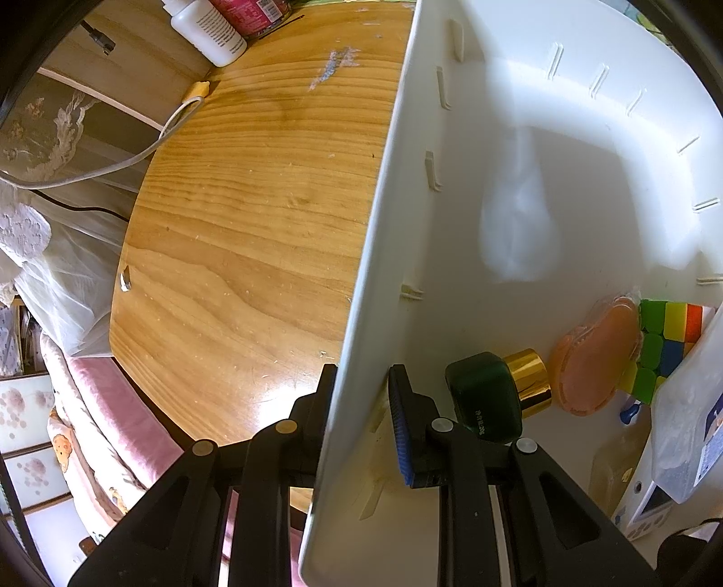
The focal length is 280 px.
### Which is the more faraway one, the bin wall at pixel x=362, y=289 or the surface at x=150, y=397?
The surface at x=150, y=397.

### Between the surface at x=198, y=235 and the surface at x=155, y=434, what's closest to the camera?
The surface at x=198, y=235.

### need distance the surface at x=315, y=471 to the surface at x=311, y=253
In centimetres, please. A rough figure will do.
12 centimeters.

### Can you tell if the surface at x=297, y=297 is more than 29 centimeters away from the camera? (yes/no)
No.

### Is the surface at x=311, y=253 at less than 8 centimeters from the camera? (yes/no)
No.

